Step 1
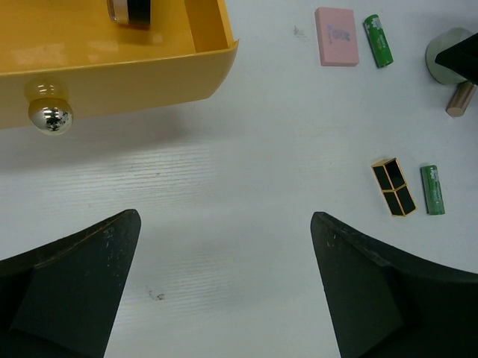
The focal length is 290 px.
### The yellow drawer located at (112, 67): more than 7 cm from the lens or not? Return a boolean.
True

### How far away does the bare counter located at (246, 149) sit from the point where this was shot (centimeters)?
34.0 cm.

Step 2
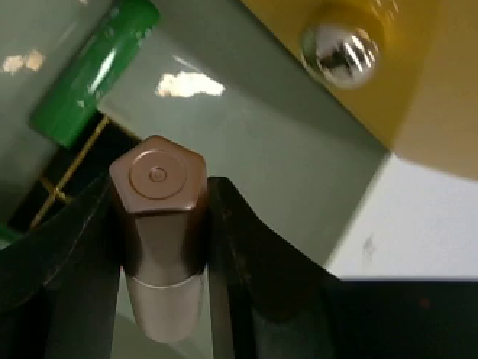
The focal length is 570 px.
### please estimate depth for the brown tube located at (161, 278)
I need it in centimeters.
13.3 cm.

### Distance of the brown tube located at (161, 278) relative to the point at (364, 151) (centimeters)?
14.8 cm.

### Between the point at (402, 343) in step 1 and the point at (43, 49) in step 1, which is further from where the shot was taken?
The point at (43, 49) in step 1.

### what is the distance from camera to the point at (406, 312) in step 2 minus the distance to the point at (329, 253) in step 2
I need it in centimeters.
-22.0 cm.

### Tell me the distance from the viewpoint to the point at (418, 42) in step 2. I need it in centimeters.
15.2 cm.

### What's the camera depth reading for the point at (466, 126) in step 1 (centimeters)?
43.2 cm.

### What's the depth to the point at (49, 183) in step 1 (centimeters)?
28.5 cm.

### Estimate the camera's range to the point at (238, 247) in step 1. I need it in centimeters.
33.0 cm.

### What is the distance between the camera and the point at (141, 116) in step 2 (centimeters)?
27.4 cm.

